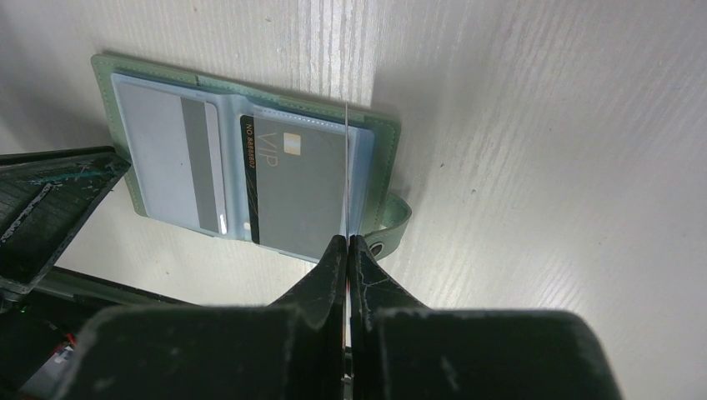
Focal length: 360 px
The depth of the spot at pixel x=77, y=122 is 21.6 cm.
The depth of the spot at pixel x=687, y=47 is 12.6 cm.
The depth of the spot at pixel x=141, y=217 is 25.4 cm.
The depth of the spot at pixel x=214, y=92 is 17.8 cm.
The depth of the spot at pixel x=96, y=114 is 21.0 cm.
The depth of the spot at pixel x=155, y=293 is 30.8 cm.
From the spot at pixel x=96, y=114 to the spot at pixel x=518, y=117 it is 22.8 cm.
